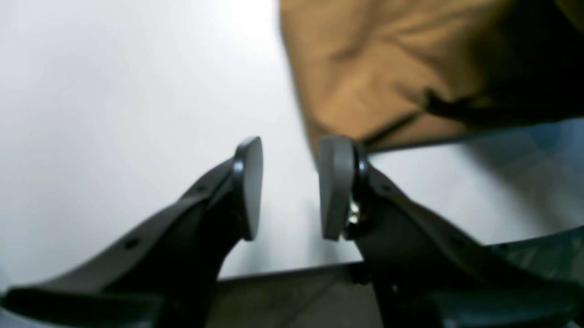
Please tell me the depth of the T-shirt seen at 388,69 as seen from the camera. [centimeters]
18.0 cm
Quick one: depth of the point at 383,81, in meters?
0.180 m
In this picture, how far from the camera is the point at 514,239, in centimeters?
20.3 cm
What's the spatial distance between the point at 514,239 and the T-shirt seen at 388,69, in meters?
0.175 m
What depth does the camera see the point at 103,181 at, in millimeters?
181 mm
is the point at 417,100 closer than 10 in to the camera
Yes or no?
Yes
